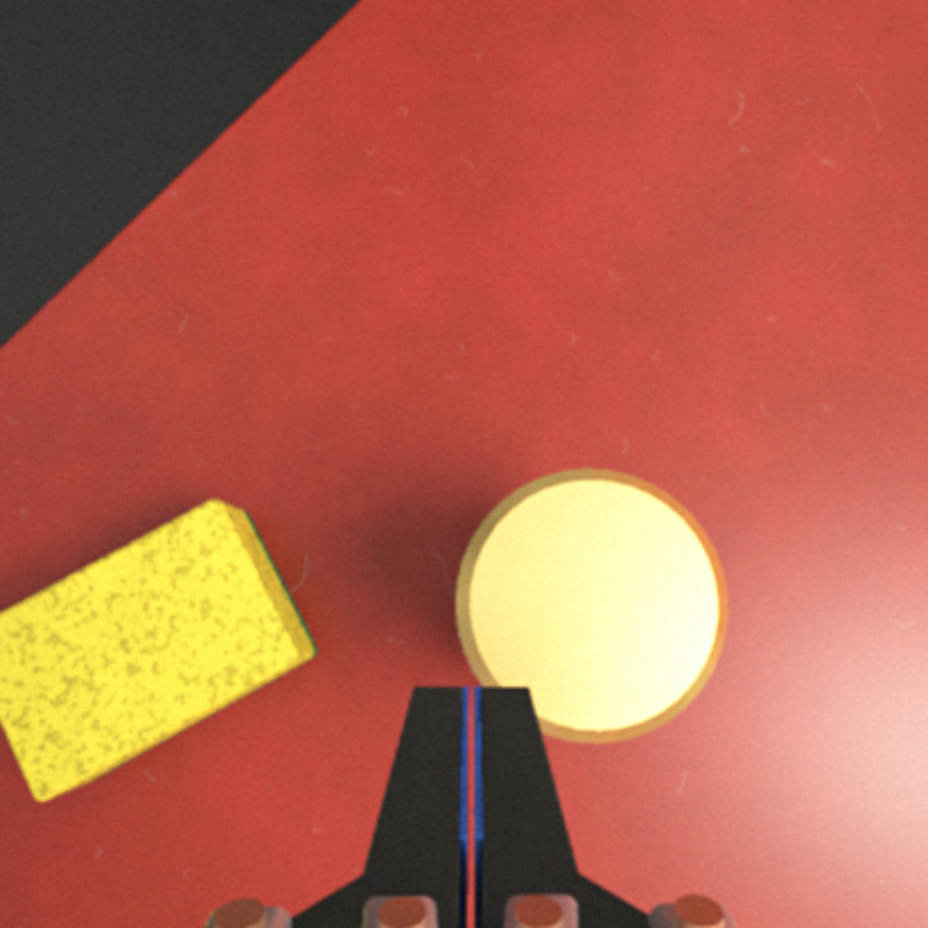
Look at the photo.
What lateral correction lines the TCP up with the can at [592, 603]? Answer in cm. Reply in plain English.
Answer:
Close to 3.2 cm right.
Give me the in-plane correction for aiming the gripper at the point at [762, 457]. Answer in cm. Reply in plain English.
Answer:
Move the gripper 11.9 cm right and 2.1 cm up.
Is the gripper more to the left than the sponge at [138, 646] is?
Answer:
no
